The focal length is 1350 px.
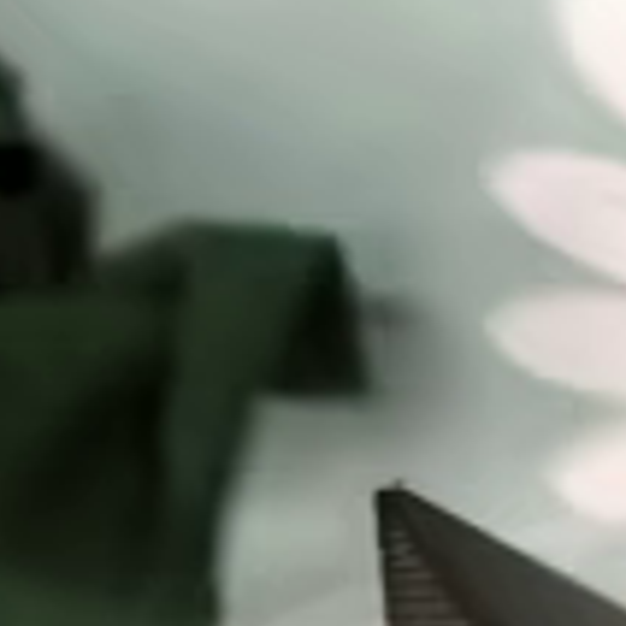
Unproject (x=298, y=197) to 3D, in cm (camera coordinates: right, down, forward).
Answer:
(-0.2, -1.6, 19.1)

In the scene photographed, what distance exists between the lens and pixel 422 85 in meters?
0.175

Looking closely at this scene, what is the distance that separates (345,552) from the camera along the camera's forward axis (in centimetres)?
21.7

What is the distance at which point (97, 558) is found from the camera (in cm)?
16.4

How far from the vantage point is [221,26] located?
0.183 meters

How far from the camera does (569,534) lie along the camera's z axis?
19.7cm

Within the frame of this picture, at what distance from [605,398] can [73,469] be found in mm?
70

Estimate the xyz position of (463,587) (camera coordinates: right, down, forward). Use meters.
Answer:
(0.018, 0.033, 0.167)

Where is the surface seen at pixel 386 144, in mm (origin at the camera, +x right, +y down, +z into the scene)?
(10, -22, 181)

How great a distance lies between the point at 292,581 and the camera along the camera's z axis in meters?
0.225

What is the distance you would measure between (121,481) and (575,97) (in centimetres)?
7.2

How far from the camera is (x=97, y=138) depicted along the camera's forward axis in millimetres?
201

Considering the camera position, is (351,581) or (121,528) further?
(351,581)

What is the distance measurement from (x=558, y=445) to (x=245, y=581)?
6.5 cm

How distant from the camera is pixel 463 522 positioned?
0.186m

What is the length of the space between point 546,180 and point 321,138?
30 millimetres

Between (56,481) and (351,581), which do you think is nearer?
(56,481)

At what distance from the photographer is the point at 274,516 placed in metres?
0.221

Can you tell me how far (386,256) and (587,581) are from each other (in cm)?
5.4

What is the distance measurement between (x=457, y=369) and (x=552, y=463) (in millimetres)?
18

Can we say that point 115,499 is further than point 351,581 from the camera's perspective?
No
